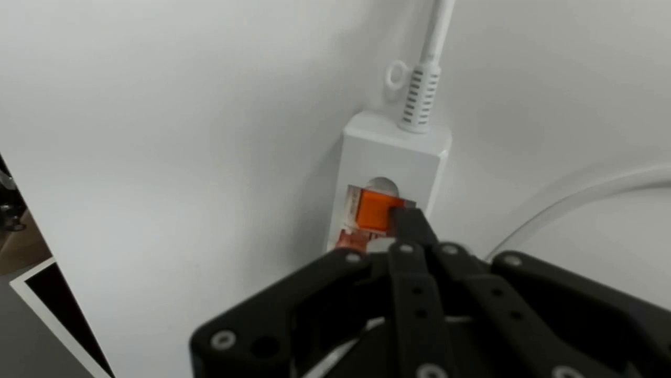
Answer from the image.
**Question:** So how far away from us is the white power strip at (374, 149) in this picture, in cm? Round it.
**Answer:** 19 cm

